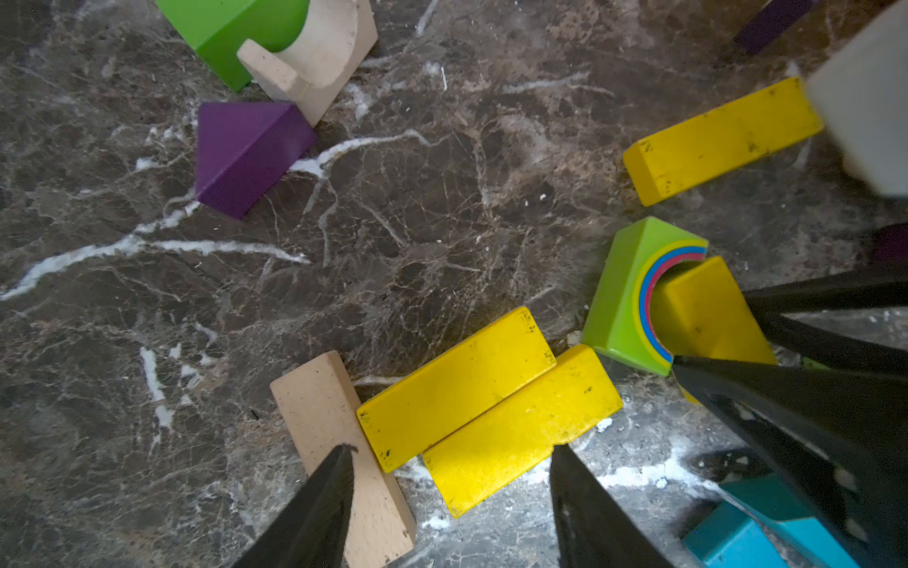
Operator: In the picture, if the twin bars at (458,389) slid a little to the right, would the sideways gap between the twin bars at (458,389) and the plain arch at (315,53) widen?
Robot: yes
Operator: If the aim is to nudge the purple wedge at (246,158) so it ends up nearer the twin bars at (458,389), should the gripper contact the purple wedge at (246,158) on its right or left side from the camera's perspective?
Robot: left
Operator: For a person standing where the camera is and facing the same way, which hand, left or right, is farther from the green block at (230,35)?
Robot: right
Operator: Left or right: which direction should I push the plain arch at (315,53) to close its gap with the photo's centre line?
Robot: right
